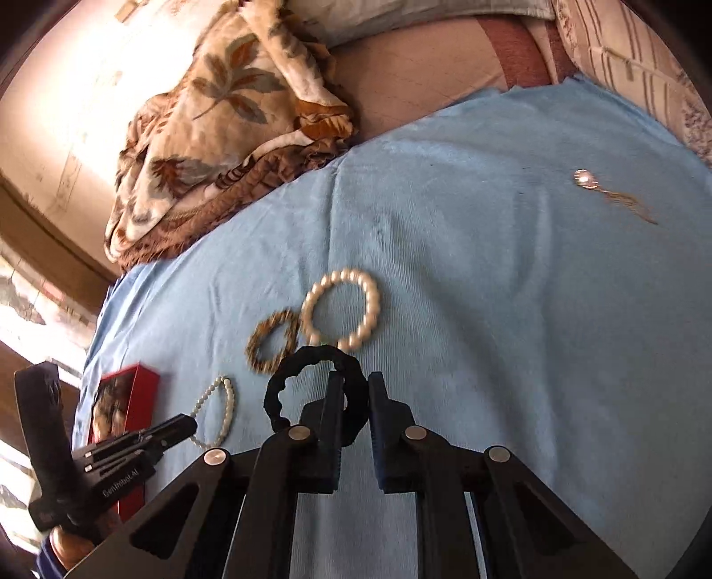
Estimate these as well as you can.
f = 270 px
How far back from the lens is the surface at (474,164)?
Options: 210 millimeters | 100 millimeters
210 millimeters
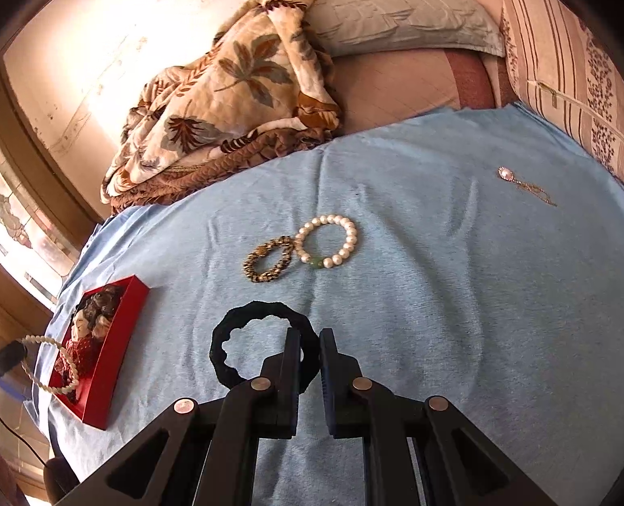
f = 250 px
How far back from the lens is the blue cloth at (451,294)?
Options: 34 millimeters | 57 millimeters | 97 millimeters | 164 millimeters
164 millimeters
